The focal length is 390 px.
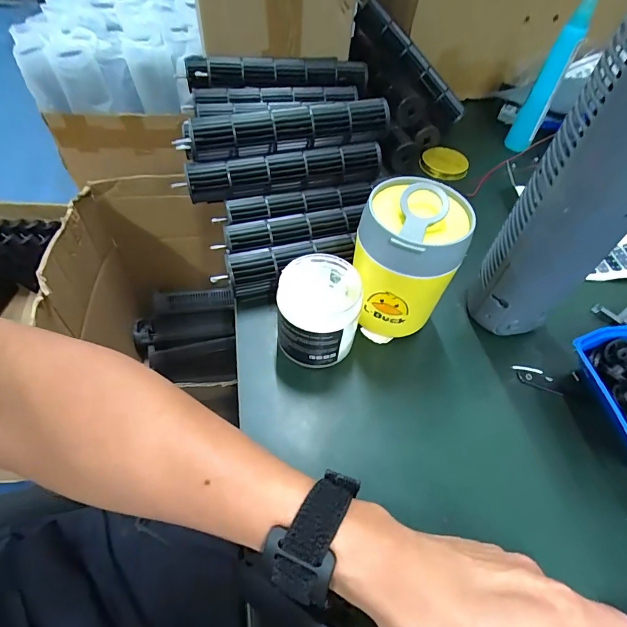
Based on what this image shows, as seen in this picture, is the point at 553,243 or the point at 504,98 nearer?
the point at 553,243

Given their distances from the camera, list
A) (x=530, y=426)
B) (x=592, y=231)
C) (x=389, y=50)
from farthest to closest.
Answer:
(x=389, y=50), (x=530, y=426), (x=592, y=231)

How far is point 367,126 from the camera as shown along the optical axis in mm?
463

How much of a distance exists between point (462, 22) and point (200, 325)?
0.94 meters

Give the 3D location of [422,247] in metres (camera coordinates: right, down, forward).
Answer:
(0.081, -0.049, 0.287)

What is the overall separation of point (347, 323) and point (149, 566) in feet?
1.01

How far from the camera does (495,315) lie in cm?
38.9

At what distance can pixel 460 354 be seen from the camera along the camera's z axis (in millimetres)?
388

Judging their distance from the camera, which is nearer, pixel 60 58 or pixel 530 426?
pixel 530 426

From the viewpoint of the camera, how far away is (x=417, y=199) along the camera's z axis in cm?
32.0

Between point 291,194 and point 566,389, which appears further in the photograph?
point 291,194

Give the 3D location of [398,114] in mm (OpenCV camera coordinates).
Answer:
(126, -296, 570)

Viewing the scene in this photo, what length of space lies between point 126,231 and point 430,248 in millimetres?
915

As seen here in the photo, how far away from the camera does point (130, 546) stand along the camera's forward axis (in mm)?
382

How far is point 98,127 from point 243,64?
715 millimetres

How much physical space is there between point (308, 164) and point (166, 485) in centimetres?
37.4

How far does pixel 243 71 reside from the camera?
21.15 inches

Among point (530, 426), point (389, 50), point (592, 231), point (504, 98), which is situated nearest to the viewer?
point (592, 231)

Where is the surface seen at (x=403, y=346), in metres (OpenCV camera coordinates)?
(0.090, 0.033, 0.390)

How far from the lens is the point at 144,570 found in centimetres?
37.6

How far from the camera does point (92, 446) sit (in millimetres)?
208

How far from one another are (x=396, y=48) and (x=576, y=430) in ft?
1.99

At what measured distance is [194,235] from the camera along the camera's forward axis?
40.46 inches
